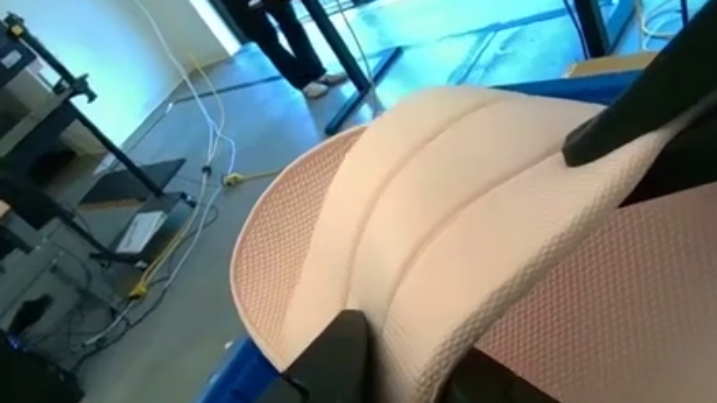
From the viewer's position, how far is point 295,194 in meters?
0.162

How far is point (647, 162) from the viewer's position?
85 millimetres

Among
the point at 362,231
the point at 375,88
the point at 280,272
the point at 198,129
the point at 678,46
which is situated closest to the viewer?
the point at 678,46

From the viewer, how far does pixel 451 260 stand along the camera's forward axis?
0.090m

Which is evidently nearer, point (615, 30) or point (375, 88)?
point (615, 30)

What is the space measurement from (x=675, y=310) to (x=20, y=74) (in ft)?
10.529

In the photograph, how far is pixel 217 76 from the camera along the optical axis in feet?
15.898

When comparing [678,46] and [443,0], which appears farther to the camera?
[443,0]

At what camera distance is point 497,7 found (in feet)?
10.038

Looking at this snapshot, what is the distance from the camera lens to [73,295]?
9.118ft

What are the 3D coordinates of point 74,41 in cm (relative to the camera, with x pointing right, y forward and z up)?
(-235.6, 438.7, 131.9)

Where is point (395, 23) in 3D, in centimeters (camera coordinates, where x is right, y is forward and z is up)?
(23.8, 365.8, 117.5)

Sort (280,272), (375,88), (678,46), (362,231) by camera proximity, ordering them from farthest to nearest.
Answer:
(375,88), (280,272), (362,231), (678,46)

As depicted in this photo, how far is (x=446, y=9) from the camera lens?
3.406 m

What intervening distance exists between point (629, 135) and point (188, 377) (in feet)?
7.409

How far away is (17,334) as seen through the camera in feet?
8.173

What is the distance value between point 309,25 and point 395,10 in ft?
2.469

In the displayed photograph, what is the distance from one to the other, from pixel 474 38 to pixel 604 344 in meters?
2.987

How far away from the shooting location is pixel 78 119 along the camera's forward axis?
2.909 m

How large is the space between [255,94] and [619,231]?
13.374 feet

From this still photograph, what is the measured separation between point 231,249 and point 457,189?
8.670ft

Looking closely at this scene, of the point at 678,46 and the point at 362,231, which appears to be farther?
the point at 362,231

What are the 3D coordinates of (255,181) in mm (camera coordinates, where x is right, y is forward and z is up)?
(-591, 3031, 108)
